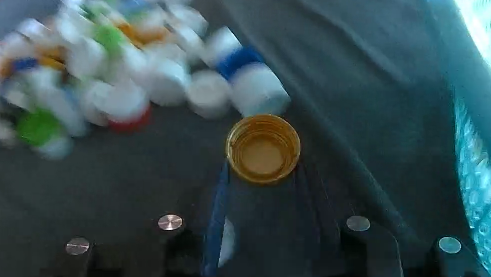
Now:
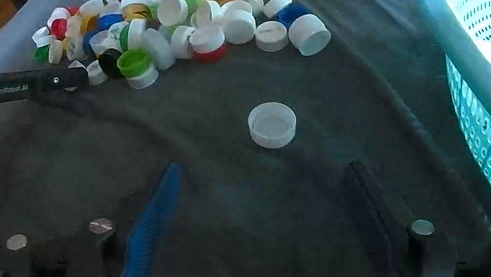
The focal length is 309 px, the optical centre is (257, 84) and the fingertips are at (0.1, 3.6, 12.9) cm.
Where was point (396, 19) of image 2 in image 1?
[379, 64]
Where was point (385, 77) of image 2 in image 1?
[360, 154]
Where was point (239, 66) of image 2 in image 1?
[165, 139]
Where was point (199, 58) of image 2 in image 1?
[114, 127]
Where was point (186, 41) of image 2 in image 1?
[95, 104]
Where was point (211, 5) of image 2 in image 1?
[130, 54]
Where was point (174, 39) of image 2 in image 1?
[84, 100]
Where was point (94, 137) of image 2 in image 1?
out of view
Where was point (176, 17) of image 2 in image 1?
[91, 68]
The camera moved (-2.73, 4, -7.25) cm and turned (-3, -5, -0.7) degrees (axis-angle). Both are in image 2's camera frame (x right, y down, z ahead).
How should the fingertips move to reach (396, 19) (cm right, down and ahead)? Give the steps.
Same point in image 1: (379, 64)
Lens distortion: too large to triangulate
Depth by eye ~ 28.0 cm
Right of the camera ~ 13.8 cm
Down from the camera ~ -6.4 cm
Offset = (right, down, depth) - fingertips = (13.8, -6.4, 28.0) - (0.1, 3.6, 12.9) = (13.7, -10.0, 15.1) cm
Would the fingertips close on that exact spot? no
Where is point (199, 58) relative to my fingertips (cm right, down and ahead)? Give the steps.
Same point in image 1: (114, 127)
Lens distortion: too large to triangulate
Depth by eye ~ 26.9 cm
Right of the camera = (x - centre x) * depth / focal length = (199 - 257) * 26.9 / 309 = -5.0 cm
Down from the camera = (y - centre y) * depth / focal length = (58 - 84) * 26.9 / 309 = -2.3 cm
Offset = (right, down, depth) - fingertips = (-5.0, -2.3, 26.9) - (0.1, 3.6, 12.9) = (-5.1, -5.9, 14.0) cm
Would the fingertips close on that exact spot? no
